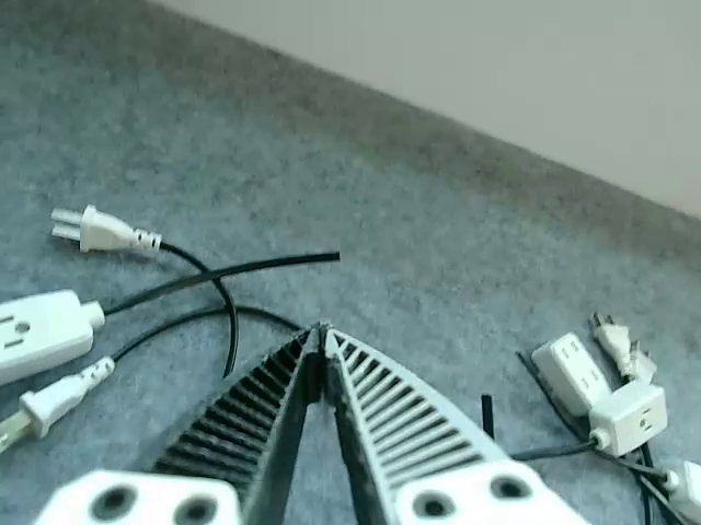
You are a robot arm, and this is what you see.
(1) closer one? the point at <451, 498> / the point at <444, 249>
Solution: The point at <451, 498>.
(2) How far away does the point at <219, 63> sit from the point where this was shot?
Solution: Depth: 390 mm.
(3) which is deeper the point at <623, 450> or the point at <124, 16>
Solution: The farther one is the point at <124, 16>.
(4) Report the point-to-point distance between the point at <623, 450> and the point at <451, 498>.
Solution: 279 mm or so.
